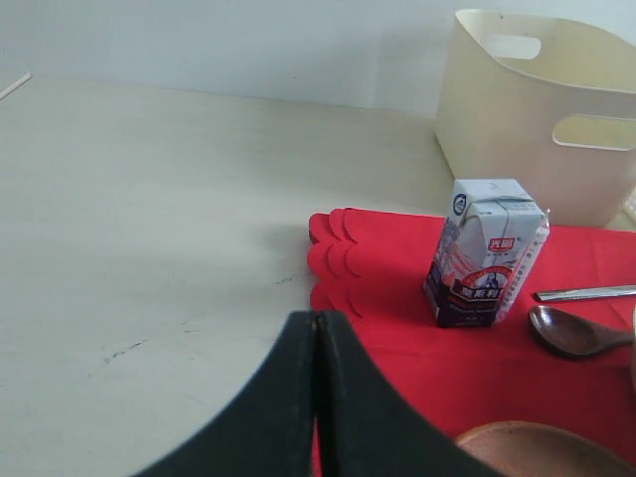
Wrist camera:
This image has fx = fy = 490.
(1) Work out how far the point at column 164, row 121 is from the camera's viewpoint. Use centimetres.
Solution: 59.6 cm
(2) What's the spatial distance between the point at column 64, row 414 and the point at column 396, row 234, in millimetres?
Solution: 278 mm
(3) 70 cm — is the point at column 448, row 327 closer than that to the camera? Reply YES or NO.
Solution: YES
